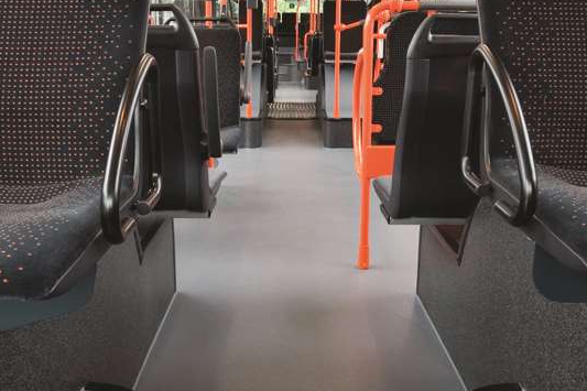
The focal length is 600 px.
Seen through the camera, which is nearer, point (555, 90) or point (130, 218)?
point (130, 218)

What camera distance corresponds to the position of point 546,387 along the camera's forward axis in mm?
1257

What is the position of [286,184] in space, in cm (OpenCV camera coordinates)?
(-5, -8, 418)

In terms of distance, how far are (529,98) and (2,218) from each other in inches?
43.1

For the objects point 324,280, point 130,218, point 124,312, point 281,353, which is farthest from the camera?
point 324,280

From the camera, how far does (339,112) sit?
5.64m

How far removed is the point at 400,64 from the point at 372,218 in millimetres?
1014

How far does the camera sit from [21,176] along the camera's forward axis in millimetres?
1285

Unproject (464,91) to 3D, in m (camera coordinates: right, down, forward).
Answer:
(0.50, -0.30, 1.74)

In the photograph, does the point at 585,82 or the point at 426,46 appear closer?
the point at 585,82

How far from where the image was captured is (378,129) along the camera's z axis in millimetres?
2776

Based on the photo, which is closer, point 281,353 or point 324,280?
point 281,353

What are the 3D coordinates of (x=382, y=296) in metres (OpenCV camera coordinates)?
(0.34, 0.39, 2.34)

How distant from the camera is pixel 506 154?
1366mm

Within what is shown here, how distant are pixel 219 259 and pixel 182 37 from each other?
1104 millimetres

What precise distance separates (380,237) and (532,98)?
1.81 meters

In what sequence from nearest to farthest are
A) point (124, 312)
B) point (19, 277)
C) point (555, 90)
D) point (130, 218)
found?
point (19, 277) → point (130, 218) → point (555, 90) → point (124, 312)

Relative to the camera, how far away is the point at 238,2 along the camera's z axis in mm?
7237

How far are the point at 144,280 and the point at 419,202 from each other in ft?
2.83

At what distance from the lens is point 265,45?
7172mm

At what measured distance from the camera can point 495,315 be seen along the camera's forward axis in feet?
5.01

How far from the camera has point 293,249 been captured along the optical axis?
2.86 meters

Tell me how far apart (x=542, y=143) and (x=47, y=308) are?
107 centimetres
